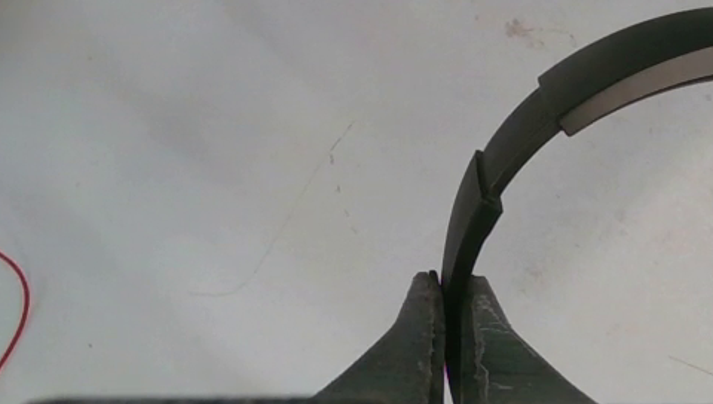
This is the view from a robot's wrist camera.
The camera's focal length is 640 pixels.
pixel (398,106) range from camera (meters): 0.390
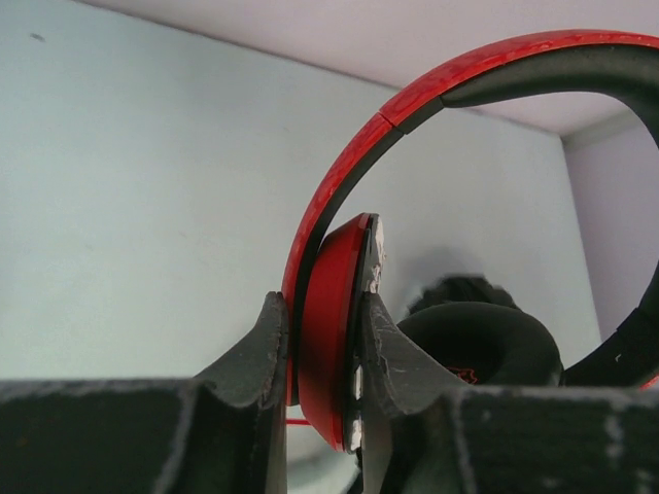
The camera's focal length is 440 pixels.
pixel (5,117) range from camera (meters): 0.348
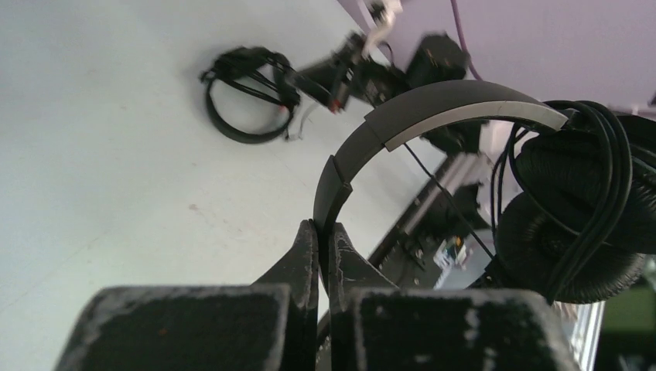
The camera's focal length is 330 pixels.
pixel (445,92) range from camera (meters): 0.114
